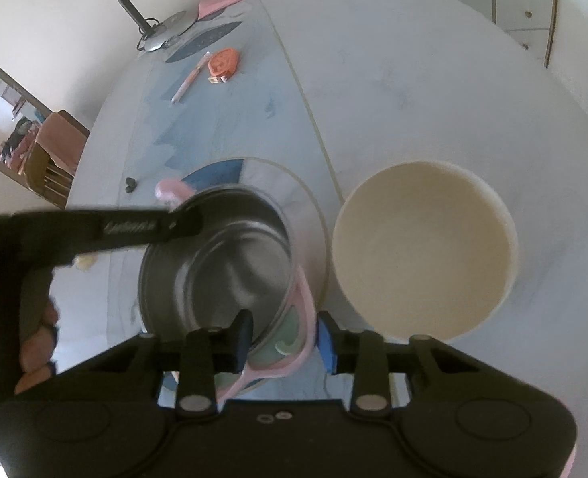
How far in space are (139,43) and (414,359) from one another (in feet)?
3.083

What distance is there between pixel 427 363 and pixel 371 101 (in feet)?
0.921

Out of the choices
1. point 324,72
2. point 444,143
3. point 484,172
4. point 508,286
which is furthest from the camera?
point 324,72

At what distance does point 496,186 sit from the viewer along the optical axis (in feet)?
0.671

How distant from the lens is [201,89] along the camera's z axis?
41.2 centimetres

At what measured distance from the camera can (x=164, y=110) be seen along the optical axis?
1.414 ft

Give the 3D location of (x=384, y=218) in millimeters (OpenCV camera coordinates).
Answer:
(60, -14, 191)

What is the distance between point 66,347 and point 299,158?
403mm

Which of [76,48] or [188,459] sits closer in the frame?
[188,459]

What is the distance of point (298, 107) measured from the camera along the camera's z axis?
0.315m

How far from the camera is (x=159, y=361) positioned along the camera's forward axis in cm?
7.9

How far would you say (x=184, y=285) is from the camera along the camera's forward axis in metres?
0.193

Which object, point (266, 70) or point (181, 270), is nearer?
point (181, 270)

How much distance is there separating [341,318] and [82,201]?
47.8 cm

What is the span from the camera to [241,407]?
5.4 cm

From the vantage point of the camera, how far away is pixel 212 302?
0.190m

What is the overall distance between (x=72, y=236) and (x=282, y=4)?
1.982 ft

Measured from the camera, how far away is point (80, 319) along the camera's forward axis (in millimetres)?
319

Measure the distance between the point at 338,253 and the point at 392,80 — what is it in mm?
232

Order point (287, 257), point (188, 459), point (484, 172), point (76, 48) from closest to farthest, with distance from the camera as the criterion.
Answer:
point (188, 459), point (287, 257), point (484, 172), point (76, 48)

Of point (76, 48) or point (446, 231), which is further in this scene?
point (76, 48)

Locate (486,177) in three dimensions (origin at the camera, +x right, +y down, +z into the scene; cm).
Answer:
(16.3, -5.3, 21.0)

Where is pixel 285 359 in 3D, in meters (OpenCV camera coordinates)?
(-0.004, 0.059, 0.140)
